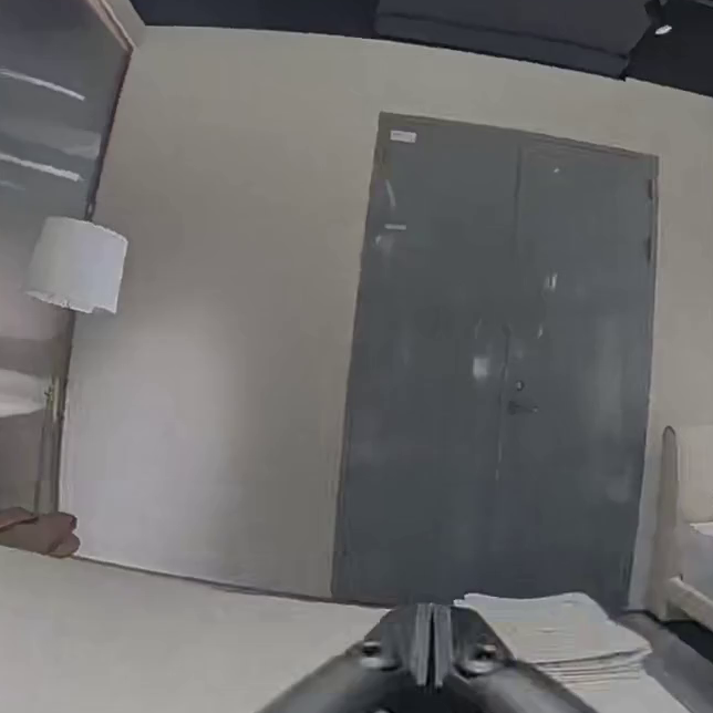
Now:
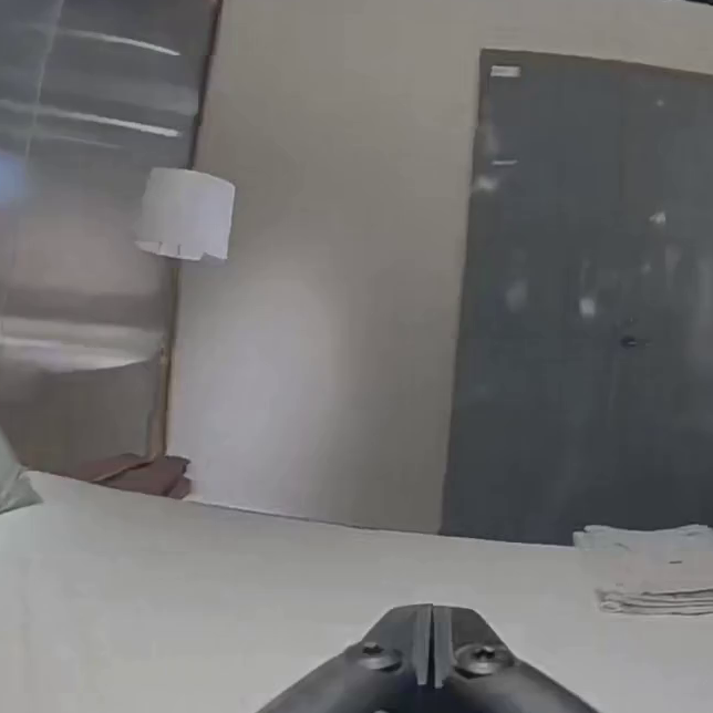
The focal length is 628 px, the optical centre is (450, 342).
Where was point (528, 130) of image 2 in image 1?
[425, 194]
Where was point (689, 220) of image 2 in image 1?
[579, 287]
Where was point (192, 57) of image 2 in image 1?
[97, 102]
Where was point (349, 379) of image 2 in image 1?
[238, 438]
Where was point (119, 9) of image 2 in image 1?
[29, 51]
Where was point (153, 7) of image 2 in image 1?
[63, 48]
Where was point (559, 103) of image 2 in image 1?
[456, 169]
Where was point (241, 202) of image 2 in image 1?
[133, 256]
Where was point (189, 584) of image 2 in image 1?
[64, 645]
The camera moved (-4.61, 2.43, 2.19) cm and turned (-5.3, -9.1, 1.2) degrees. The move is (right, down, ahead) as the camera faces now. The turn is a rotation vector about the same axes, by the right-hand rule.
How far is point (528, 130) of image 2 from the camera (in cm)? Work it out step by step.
In image 1: (425, 194)
Lens distortion: too large to triangulate
Depth by eye ≈ 283.7 cm
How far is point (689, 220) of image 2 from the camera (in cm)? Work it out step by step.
In image 1: (579, 287)
Lens distortion: too large to triangulate
Depth by eye ≈ 280.0 cm
